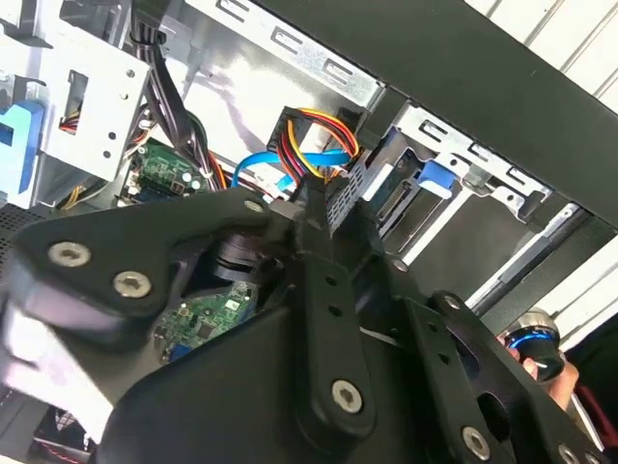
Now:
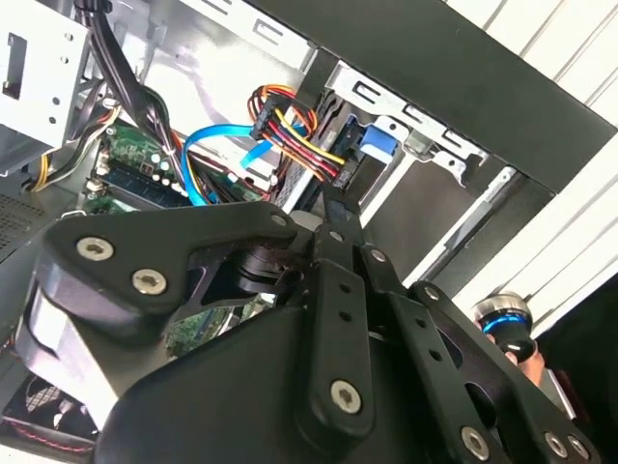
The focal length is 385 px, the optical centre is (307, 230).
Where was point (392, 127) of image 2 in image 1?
[453, 162]
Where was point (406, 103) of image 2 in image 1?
[472, 142]
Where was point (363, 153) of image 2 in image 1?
[419, 187]
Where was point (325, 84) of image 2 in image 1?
[391, 122]
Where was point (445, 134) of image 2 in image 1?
[510, 172]
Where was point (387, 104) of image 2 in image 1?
[453, 143]
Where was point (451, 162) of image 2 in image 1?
[510, 197]
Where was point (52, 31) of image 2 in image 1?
[114, 68]
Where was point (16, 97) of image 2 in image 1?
[73, 132]
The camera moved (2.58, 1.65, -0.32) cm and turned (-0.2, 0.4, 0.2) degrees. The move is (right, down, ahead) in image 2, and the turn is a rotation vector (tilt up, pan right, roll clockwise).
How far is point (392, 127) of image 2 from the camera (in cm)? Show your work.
In image 1: (453, 162)
Lens distortion: small
Without the rotation = (453, 162) rotated by (0.2, -0.4, -0.2) degrees = (450, 160)
Shift in x = 450 - 392 = 58 px
Pixels from centre = 450 - 307 = 143 px
Depth = (focal length * move right - pixels from centre * move ahead) / shift = (385 * 2.58 - 143 * (-0.32)) / 58 = (993.3 - (-45.76)) / 58 = 1039.06 / 58 = 17.9 cm
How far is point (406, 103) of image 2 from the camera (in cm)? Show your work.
In image 1: (472, 142)
Lens distortion: small
Without the rotation = (472, 142) rotated by (0.2, -0.4, -0.2) degrees = (469, 140)
Shift in x = 469 - 406 = 63 px
Pixels from centre = 469 - 307 = 162 px
Depth = (focal length * move right - pixels from centre * move ahead) / shift = (385 * 2.58 - 162 * (-0.32)) / 63 = (993.3 - (-51.84)) / 63 = 1045.14 / 63 = 16.6 cm
